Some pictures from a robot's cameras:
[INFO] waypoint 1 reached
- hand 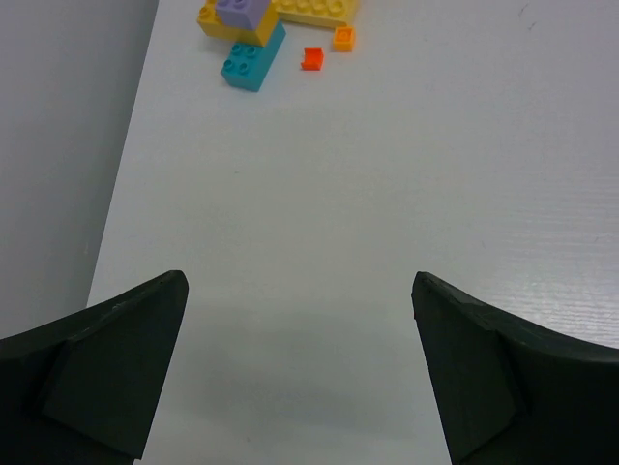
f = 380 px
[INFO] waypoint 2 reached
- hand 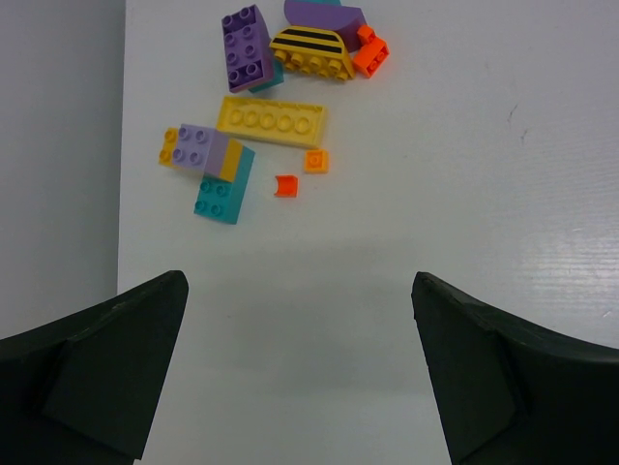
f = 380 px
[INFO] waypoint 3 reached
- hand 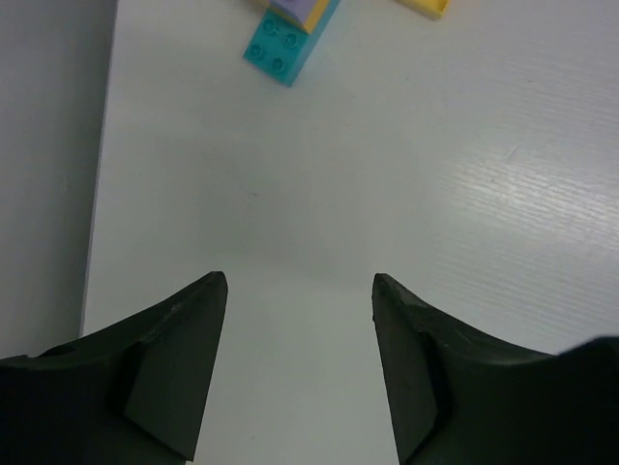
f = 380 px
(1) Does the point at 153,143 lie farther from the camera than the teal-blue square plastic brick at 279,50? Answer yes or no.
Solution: Yes.
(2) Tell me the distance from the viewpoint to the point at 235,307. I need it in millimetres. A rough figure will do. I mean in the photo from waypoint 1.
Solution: 292 mm.
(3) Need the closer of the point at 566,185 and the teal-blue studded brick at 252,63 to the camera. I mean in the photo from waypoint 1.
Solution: The point at 566,185.
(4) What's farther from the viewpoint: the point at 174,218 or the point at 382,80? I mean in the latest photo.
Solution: The point at 174,218.
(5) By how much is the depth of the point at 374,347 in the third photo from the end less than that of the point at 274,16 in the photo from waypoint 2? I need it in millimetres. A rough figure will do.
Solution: 69 mm.
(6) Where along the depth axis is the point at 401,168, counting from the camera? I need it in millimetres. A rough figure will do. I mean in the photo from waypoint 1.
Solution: 282 mm.
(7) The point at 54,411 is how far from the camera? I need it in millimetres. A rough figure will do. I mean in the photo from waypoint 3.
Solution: 55 mm.
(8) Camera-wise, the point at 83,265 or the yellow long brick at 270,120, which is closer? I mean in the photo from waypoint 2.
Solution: The yellow long brick at 270,120.
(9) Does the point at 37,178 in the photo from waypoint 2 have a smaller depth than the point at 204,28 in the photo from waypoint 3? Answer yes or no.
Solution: No.
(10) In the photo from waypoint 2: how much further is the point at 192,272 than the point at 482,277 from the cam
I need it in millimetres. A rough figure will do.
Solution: 86 mm.
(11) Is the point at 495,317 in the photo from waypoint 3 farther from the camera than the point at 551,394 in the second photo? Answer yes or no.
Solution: Yes.
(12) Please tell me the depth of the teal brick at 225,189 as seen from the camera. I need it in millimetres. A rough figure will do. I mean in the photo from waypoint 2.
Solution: 300 mm.
